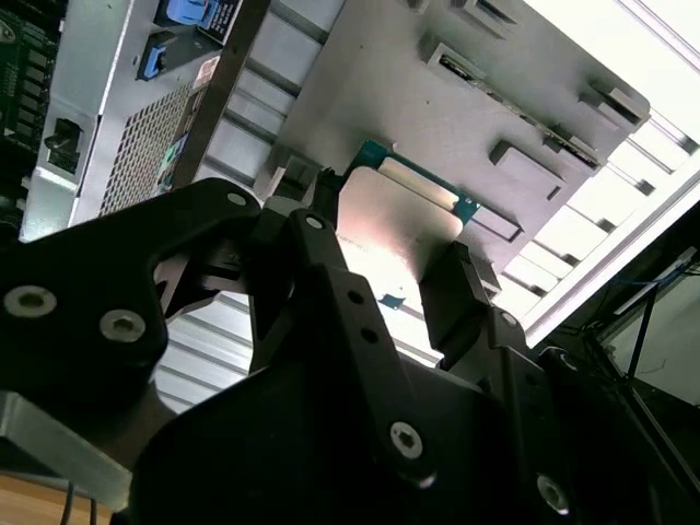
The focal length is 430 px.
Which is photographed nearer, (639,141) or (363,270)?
(363,270)

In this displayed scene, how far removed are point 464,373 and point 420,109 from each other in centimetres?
23.4

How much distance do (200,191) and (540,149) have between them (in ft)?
0.920

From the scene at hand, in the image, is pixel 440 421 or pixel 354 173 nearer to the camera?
pixel 440 421

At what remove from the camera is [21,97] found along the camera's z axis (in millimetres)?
285

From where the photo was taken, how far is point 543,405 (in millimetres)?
87

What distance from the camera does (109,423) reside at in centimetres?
6.1

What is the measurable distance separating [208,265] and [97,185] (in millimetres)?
104

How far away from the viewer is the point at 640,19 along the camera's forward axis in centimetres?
27.0

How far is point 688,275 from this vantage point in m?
1.155

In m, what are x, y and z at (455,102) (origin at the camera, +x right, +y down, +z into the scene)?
(0.073, -0.109, 0.297)

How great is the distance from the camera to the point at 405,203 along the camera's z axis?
0.144m

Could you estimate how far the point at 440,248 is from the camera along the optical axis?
0.151 meters

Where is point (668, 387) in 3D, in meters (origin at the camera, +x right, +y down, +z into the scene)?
(1.062, 0.423, 1.422)

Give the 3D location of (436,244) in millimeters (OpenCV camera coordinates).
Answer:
(31, -6, 151)

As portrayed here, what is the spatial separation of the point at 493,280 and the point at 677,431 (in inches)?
68.12

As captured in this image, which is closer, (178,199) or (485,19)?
(178,199)

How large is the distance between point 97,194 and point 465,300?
0.155 m

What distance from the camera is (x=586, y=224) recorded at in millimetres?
354

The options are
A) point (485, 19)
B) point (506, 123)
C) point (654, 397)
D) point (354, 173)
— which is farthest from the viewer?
point (654, 397)

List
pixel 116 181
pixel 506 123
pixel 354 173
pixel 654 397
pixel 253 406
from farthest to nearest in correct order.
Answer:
pixel 654 397 > pixel 506 123 > pixel 116 181 > pixel 354 173 > pixel 253 406

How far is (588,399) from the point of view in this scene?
0.327ft

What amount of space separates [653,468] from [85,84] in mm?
186
